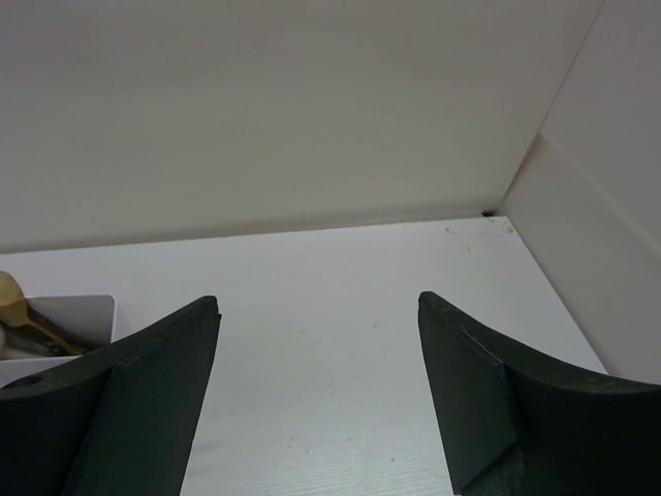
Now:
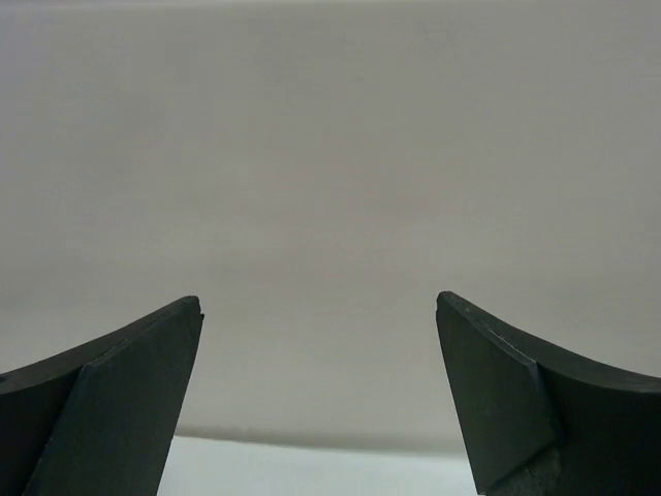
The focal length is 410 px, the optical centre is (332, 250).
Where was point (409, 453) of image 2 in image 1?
[326, 233]
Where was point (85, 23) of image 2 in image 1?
out of view
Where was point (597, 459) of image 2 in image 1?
on the gripper
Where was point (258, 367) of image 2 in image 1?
[164, 156]
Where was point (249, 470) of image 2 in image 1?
[172, 267]
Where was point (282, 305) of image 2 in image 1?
[183, 70]
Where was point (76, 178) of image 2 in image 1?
out of view
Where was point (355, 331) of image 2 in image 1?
[267, 100]
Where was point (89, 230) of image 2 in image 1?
out of view
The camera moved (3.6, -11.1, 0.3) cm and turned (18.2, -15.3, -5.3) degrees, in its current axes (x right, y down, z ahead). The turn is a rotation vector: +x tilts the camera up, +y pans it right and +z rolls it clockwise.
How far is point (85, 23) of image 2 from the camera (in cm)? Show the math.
Match in image 1: out of view, so can't triangulate
Depth by eye: about 33.2 cm
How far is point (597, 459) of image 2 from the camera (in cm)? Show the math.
Match in image 1: it moves with the camera, so can't triangulate
Depth by eye: about 6.1 cm
